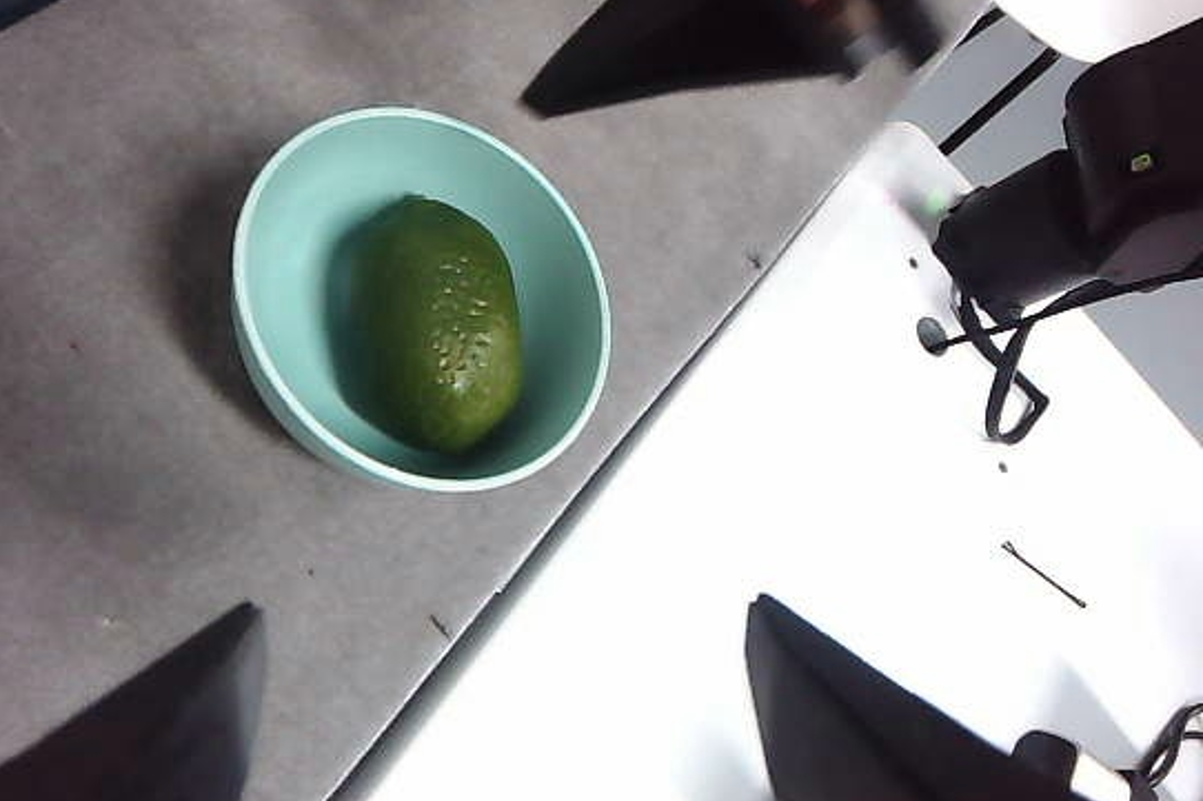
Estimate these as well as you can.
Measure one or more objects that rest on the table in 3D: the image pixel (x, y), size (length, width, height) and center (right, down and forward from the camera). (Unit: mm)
1. light teal bowl: [296, 218]; [120, 118, 56]; [-62, -27, 316] mm

